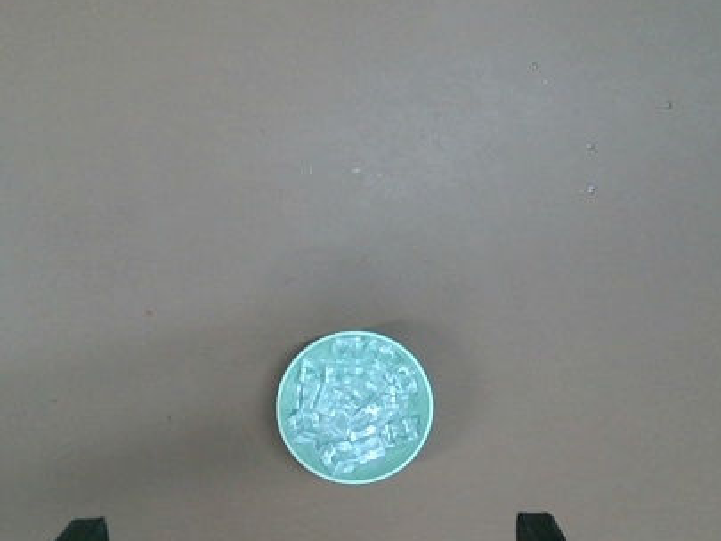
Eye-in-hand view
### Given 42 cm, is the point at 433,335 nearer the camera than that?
No.

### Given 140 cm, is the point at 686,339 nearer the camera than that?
Yes.

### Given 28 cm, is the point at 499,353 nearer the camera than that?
No.

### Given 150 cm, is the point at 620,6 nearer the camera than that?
Yes.

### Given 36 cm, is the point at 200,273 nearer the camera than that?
No.

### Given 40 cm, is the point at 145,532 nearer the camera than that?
No.

